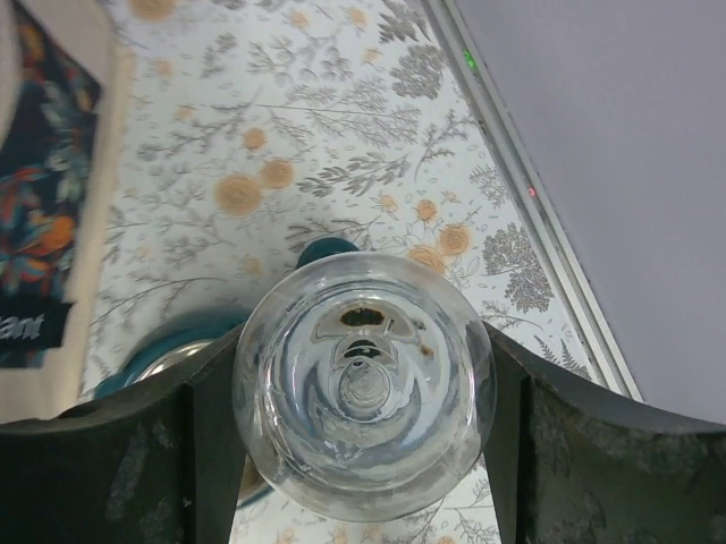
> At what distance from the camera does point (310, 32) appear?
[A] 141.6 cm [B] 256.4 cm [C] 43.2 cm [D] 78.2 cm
C
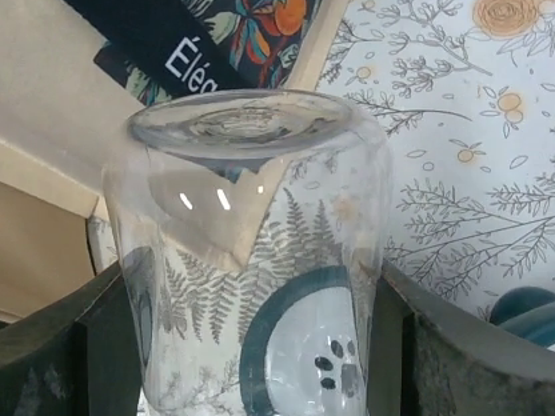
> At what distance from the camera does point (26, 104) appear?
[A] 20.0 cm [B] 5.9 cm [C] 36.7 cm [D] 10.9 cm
A
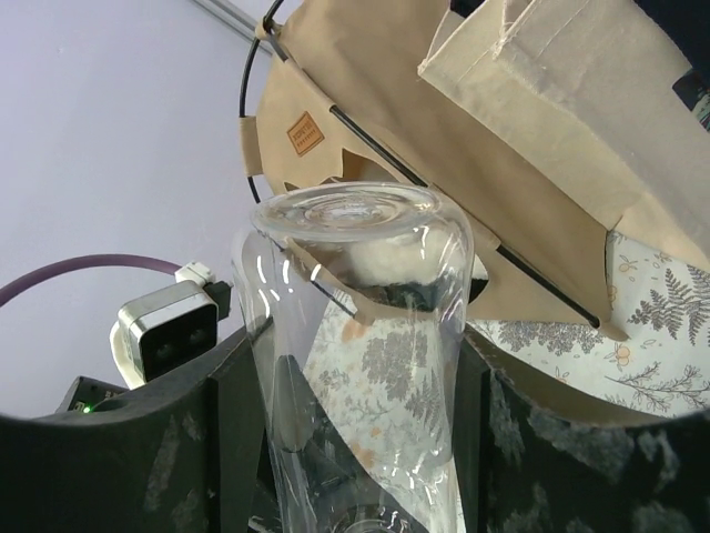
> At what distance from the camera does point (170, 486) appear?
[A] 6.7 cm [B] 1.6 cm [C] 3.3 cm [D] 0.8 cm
A
